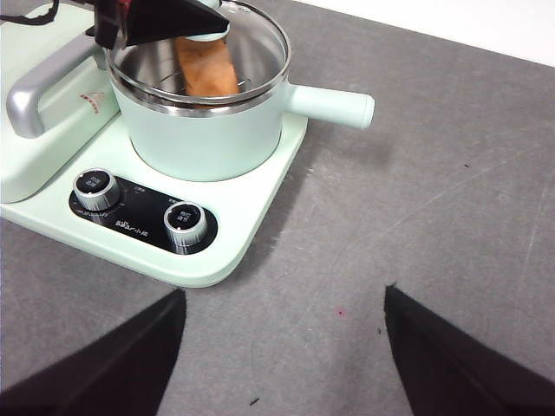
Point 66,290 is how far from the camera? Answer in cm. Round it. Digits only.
35
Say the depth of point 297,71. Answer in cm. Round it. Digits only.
57
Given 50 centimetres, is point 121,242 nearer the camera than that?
yes
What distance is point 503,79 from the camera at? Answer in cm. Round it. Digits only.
60
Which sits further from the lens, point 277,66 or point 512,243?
point 512,243
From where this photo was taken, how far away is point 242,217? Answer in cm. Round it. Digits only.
35
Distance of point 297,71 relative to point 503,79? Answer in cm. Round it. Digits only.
31
